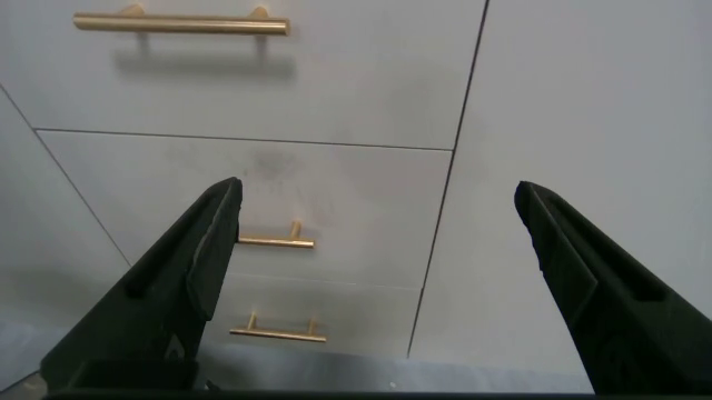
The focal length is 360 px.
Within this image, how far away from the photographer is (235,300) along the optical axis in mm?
561

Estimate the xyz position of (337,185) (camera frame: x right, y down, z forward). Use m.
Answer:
(-0.016, -0.015, 0.374)

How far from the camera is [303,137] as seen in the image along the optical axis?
33.3 cm

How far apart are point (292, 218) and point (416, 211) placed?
0.14 metres

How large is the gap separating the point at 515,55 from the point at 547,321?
471 millimetres

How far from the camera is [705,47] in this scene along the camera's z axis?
0.25 meters

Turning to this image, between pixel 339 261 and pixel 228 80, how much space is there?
26.6 cm

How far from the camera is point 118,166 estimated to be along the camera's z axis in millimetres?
366

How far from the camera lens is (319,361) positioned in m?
0.73

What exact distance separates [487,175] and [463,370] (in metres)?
0.52

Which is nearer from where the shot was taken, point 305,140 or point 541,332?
point 305,140

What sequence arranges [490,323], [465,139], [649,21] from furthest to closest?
[490,323]
[465,139]
[649,21]

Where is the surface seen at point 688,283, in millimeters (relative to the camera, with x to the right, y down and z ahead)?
(436, 110, 469)

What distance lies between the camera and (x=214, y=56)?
279mm

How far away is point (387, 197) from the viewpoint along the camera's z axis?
1.265 feet

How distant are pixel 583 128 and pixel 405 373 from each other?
57.6 cm

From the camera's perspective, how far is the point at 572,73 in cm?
27.5

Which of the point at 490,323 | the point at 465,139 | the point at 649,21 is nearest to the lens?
the point at 649,21

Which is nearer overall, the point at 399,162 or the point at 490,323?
the point at 399,162

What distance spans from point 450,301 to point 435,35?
39.8cm

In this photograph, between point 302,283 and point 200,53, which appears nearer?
point 200,53

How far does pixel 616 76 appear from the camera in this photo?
27.3 cm

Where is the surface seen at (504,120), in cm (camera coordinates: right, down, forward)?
(13.0, -6.8, 31.2)
